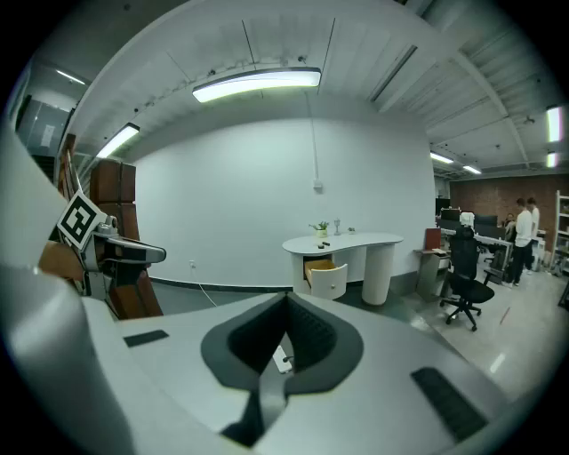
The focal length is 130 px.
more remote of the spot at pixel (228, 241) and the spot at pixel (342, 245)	spot at pixel (228, 241)
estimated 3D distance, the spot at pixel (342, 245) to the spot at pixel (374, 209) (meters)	0.87
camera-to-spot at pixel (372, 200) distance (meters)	1.50
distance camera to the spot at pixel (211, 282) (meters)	1.71
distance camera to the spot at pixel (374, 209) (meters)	1.51
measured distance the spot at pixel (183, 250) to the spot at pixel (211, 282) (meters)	0.62
